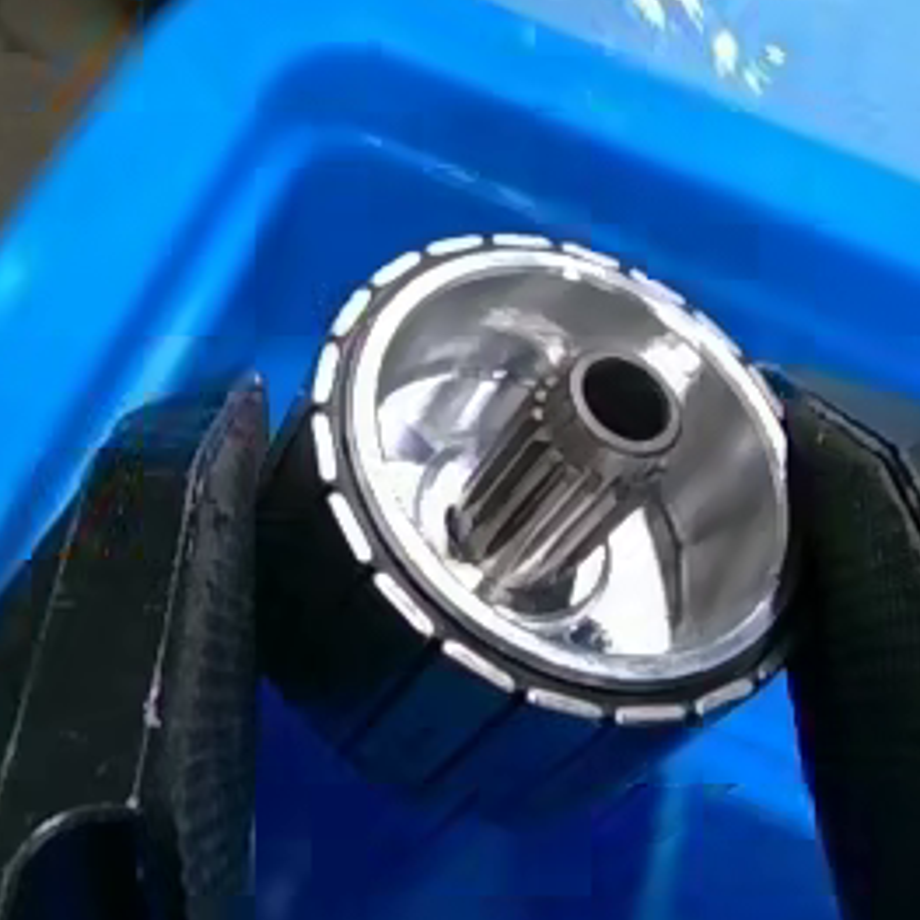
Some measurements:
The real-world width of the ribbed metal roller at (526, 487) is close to 3.2 centimeters.
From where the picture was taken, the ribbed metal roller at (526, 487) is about 8.4 centimeters away.
